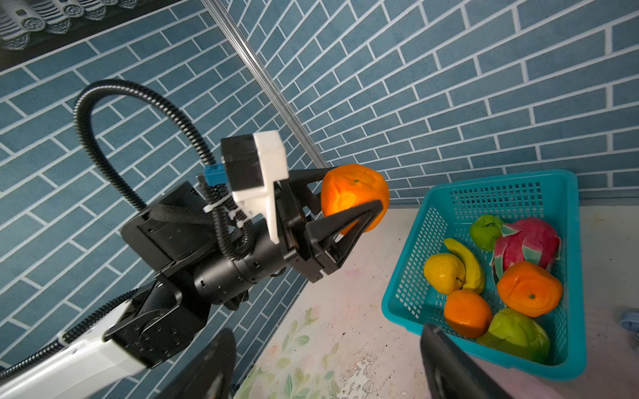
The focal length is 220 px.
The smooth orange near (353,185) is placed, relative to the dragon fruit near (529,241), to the left in this shot.
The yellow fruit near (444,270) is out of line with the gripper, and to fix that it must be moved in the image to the left.
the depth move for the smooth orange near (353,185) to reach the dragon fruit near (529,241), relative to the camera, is farther
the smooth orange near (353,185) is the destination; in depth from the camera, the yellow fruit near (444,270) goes closer
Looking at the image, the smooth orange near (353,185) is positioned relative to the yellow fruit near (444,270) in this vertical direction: up.
